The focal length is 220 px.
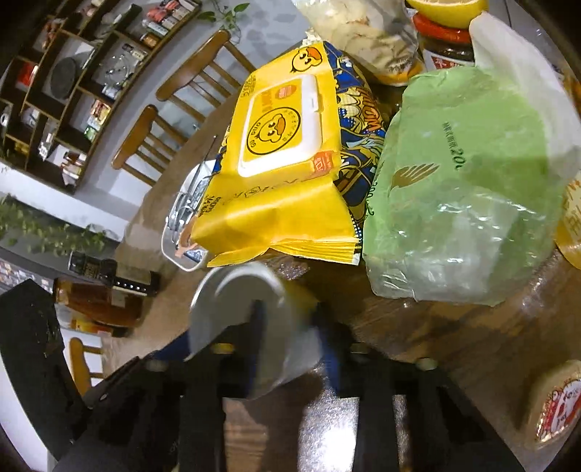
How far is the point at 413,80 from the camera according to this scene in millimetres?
90

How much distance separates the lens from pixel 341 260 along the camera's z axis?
9.1cm

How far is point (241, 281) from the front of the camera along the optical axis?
0.467ft

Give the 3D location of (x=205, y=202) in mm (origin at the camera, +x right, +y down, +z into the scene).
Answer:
(-52, -29, 132)

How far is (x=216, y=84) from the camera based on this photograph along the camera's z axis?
80.8 cm

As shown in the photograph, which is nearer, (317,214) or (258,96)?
(317,214)

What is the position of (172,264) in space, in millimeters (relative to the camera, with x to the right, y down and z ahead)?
(-176, 25, 307)

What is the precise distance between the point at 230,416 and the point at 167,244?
0.249 meters

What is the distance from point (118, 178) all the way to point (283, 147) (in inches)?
60.30

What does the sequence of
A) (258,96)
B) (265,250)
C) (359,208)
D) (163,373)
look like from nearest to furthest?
(163,373) < (359,208) < (265,250) < (258,96)

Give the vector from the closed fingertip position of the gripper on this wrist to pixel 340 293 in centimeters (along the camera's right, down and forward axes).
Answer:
(3.6, -0.4, 2.6)

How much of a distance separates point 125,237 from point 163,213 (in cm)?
31.5

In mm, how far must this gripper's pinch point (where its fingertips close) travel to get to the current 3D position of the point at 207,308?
58

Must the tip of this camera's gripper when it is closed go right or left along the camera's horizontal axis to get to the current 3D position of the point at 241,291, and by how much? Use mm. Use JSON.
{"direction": "left", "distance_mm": 32}

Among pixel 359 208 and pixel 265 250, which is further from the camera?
pixel 265 250

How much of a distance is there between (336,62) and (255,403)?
29.2 centimetres

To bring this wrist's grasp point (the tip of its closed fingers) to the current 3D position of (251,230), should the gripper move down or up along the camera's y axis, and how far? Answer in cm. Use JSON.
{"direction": "up", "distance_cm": 4.5}

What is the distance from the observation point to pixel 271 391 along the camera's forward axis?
0.159 meters

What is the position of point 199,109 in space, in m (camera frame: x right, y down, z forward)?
(-0.448, -0.698, 0.899)

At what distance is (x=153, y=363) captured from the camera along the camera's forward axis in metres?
0.067

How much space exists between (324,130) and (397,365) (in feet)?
0.409

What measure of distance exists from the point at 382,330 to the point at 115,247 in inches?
69.46

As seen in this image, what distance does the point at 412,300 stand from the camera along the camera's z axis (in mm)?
125

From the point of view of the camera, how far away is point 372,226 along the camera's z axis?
6.7 centimetres

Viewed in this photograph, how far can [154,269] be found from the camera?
0.346 metres

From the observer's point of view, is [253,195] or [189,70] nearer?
[253,195]

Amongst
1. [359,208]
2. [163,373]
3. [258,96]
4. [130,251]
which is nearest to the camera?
[163,373]
